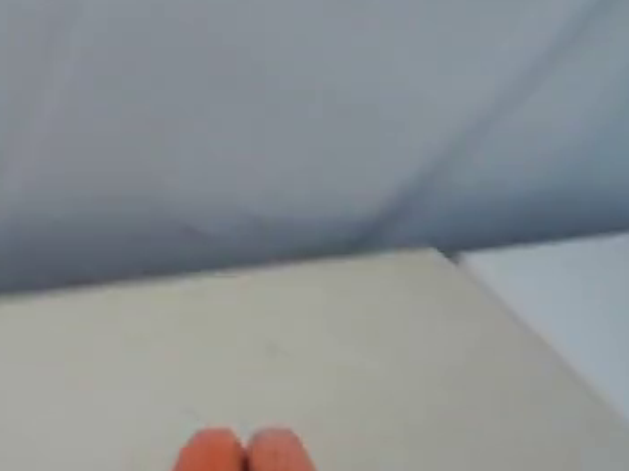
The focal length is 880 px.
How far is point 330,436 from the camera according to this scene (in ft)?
2.16

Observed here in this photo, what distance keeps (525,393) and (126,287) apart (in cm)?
40.9

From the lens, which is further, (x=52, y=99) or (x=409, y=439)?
(x=409, y=439)

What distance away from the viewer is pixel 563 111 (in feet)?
3.01

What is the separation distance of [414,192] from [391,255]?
0.09 meters

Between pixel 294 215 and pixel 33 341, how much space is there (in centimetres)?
27.6

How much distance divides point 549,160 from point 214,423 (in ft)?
1.72

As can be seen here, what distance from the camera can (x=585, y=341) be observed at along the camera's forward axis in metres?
0.96

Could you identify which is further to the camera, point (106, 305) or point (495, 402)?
point (495, 402)

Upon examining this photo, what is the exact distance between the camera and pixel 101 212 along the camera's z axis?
2.114 ft

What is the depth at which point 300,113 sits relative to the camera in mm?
691

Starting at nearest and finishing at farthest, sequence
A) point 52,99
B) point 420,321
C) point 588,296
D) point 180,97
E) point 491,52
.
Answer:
1. point 52,99
2. point 180,97
3. point 491,52
4. point 420,321
5. point 588,296

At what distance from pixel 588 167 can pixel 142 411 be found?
64.9 cm

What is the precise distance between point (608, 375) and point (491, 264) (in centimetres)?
16.6

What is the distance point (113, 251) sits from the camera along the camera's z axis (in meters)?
0.68

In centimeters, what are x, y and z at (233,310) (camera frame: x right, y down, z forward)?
(-6.7, 6.3, 73.3)

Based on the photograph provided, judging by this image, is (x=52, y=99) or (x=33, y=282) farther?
(x=33, y=282)

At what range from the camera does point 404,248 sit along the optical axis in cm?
94.0

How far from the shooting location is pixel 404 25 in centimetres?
68.7

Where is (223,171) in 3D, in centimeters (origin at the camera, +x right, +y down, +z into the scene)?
(-7.1, -5.0, 68.6)

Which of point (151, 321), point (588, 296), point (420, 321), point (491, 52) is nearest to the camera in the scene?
point (151, 321)

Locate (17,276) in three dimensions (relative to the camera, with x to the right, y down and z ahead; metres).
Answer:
(-0.222, 0.031, 0.641)

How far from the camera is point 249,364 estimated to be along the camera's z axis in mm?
686
